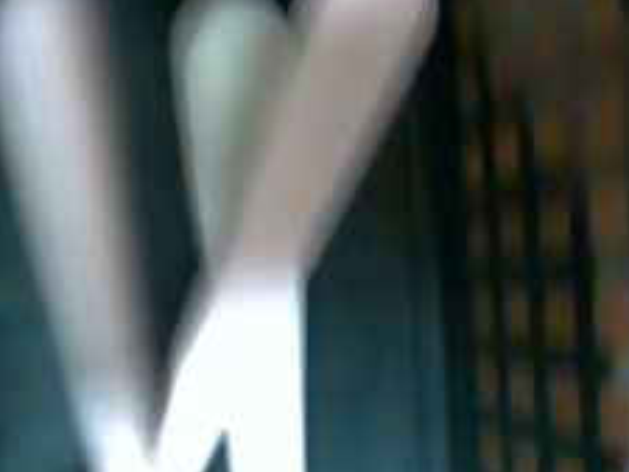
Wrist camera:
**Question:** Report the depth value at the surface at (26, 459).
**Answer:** 16.7 centimeters

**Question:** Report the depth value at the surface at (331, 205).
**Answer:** 17.3 centimeters

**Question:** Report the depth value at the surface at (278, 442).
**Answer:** 16.9 centimeters

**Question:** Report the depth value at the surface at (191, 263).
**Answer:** 17.1 centimeters

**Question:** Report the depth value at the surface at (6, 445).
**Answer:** 16.7 centimeters

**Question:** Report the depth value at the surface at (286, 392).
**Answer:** 16.9 centimeters

